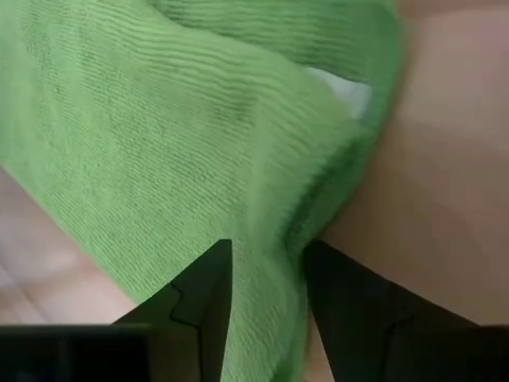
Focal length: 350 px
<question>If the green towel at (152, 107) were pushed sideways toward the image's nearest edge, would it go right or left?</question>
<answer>Left.</answer>
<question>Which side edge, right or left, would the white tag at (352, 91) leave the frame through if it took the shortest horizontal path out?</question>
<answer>Right.</answer>
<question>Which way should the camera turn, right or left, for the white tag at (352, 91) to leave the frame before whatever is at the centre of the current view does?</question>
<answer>Left.</answer>
